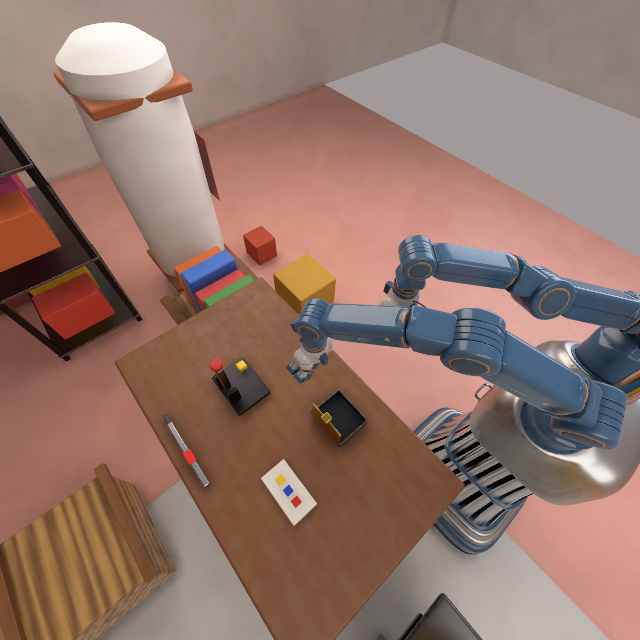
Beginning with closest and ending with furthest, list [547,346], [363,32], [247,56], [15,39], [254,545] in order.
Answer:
[254,545] → [547,346] → [15,39] → [247,56] → [363,32]

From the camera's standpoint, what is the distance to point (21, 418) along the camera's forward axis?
72.16 inches

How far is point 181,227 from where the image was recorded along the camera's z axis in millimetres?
1807

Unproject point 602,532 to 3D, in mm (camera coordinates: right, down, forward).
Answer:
(1310, 986, 1600)

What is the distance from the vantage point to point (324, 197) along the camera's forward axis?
9.622 feet

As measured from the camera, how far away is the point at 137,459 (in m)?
1.73

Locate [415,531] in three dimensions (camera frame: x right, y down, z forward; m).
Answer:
(0.249, 0.551, 0.899)

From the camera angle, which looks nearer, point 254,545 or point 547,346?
point 254,545

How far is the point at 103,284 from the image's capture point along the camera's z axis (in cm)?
226.9

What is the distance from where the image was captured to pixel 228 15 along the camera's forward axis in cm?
303.0

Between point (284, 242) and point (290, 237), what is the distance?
0.07m

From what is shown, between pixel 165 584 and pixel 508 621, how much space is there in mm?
1426

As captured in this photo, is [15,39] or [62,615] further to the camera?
[15,39]

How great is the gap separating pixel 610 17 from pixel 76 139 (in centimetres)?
538.3

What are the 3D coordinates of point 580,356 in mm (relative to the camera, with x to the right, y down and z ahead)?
(702, 98, 929)

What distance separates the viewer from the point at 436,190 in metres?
3.02

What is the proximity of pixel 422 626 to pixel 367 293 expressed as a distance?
172.6 centimetres

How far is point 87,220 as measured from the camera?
2.71 metres

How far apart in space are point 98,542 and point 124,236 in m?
2.09

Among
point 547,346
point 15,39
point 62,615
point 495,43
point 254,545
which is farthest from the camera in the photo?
point 495,43

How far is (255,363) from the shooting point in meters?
1.16

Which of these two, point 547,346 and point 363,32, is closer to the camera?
point 547,346

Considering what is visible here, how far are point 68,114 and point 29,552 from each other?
10.019ft
